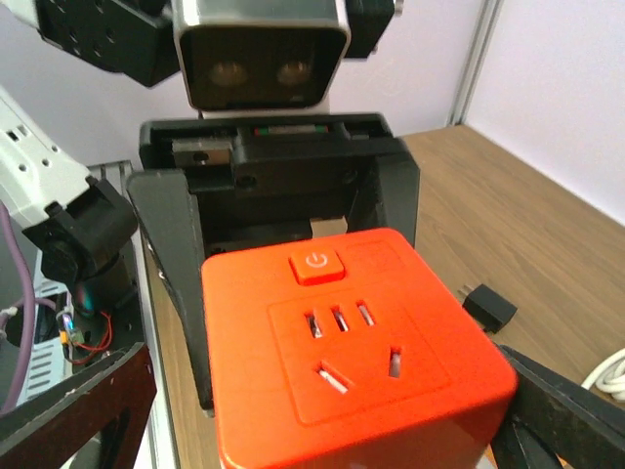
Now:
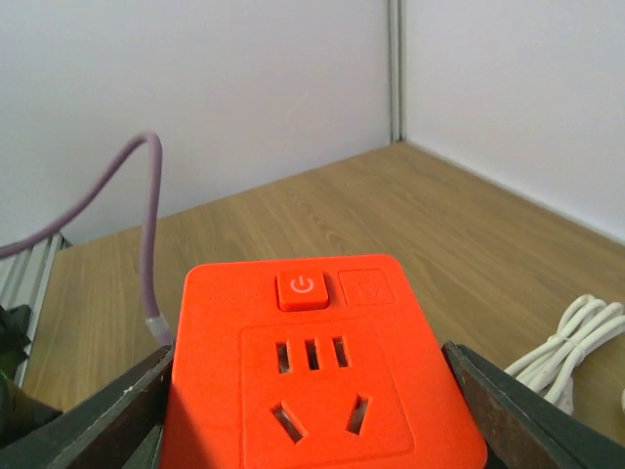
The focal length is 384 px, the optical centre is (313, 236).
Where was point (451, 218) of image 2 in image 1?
[527, 212]
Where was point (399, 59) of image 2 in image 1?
[483, 43]
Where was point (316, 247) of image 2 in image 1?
hidden
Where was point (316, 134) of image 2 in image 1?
[389, 104]
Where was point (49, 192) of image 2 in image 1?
[131, 121]
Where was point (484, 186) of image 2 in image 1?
[551, 185]
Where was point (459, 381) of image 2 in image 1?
on the gripper
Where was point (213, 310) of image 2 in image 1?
moved
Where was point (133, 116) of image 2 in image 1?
hidden
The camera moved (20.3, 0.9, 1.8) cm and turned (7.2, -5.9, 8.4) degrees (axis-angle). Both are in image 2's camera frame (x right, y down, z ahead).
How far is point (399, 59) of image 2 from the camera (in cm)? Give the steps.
In image 1: (483, 43)
Lens distortion: small
Corrected for the turn = (483, 43) rotated by (-7.2, 5.9, -8.4) degrees = (494, 68)
Disparity in x = 494 - 399 = 95 px
Pixels from centre = 494 - 313 = 181 px
Depth = (focal length · move right - pixels from centre · move ahead) / disparity = (384 · 20.3 - 181 · 1.8) / 95 = (7795.2 - 325.8) / 95 = 7469.4 / 95 = 78.6 cm
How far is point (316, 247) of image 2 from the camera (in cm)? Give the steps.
In image 1: hidden, so can't triangulate
Estimated depth ≈ 55.0 cm
